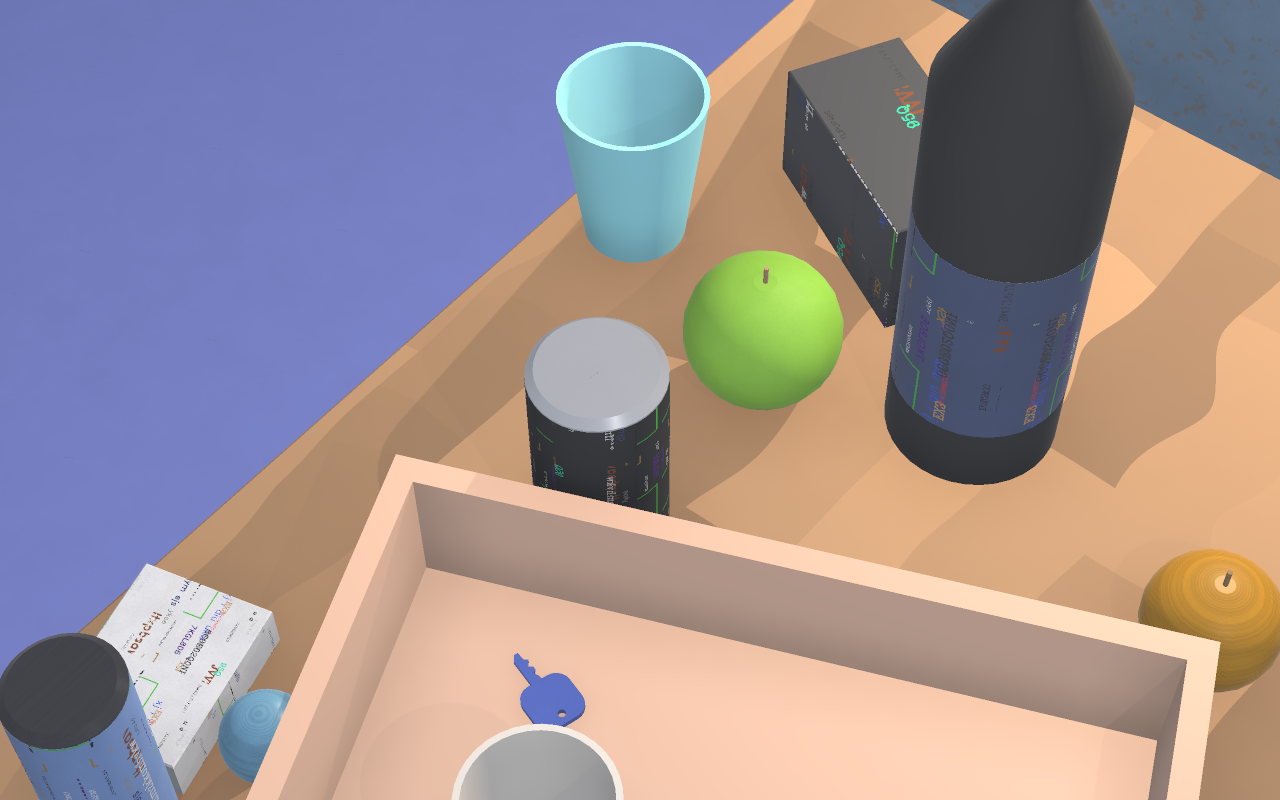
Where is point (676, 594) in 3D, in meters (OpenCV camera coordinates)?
(0.017, 0.091, 1.007)

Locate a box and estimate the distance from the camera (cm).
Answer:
[188, 660], 99.3 cm

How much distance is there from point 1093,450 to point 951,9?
0.37 meters

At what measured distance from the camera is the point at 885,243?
110.3 centimetres

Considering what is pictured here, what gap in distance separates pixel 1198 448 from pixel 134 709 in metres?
0.54

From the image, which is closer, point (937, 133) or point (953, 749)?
point (937, 133)

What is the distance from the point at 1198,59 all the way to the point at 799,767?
1.672 feet

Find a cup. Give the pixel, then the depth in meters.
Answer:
[633, 112], 1.166 meters

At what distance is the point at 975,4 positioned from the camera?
52.43 inches

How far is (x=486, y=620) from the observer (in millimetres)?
1032

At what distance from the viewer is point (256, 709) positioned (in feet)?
3.15

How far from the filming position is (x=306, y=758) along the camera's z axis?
36.35 inches

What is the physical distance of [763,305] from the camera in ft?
3.47

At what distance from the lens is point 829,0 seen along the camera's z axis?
51.19 inches

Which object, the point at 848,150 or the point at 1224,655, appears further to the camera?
the point at 848,150

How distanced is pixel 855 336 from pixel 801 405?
0.06m

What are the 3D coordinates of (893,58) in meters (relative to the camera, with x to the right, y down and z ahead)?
(0.136, -0.183, 1.160)

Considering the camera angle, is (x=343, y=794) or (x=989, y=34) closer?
(x=989, y=34)

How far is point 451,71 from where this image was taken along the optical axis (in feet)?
8.57
